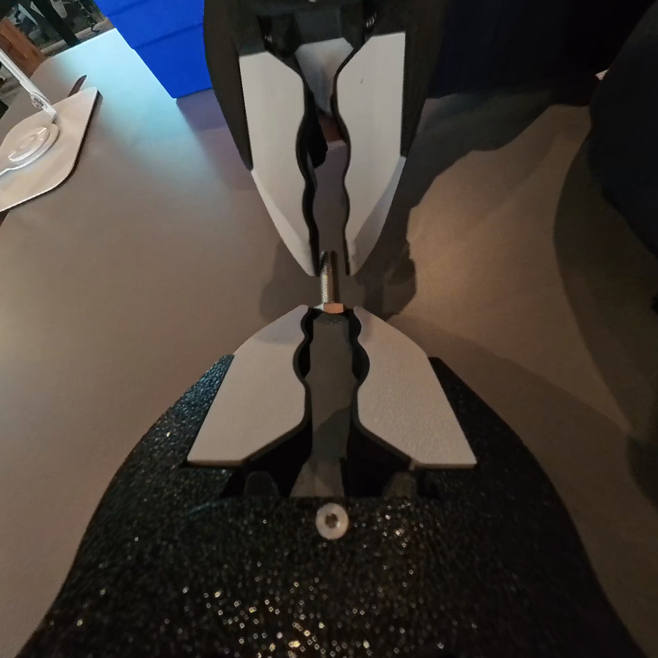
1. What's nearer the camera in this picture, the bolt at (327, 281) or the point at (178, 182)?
the bolt at (327, 281)
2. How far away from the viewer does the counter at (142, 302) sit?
21.3 cm
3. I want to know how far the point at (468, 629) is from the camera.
3.9 cm
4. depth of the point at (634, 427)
11.2 cm
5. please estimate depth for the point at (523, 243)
15.5 cm
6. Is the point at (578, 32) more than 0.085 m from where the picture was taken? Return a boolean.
true
